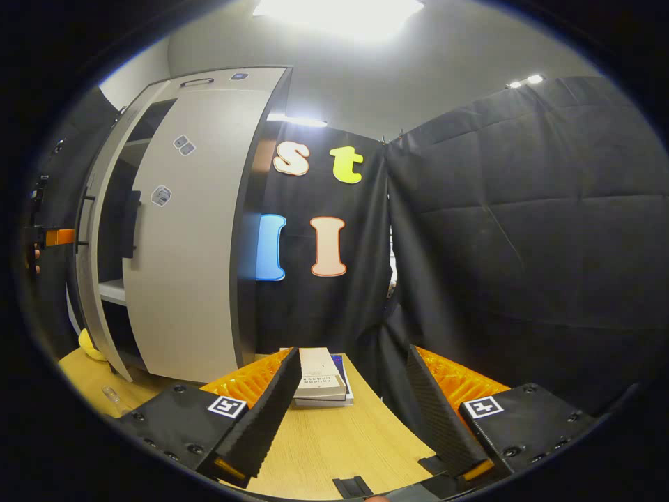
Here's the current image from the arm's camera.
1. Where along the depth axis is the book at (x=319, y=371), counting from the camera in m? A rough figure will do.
0.60 m.
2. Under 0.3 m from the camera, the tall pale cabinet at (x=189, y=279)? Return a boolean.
False
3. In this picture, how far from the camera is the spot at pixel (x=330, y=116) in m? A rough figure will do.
1.22 m.
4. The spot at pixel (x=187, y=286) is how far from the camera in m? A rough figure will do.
0.40 m.
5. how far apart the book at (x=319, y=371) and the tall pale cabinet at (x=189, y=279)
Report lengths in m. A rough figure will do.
0.48 m.
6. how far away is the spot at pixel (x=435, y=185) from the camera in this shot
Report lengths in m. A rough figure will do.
0.84 m.
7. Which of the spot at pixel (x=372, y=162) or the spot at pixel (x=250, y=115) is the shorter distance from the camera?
The spot at pixel (x=250, y=115).
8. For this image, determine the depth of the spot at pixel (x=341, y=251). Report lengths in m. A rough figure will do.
1.09 m.
